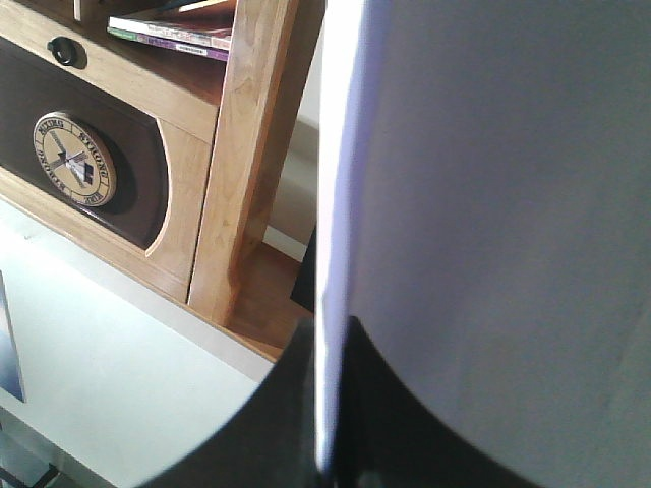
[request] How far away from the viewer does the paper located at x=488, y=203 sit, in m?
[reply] 0.232 m.
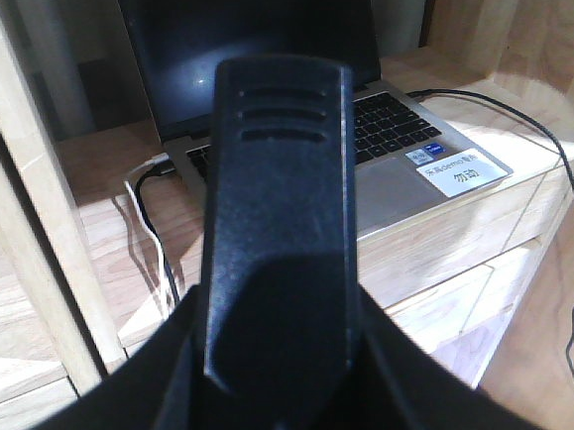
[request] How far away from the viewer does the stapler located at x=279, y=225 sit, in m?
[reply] 0.098 m.
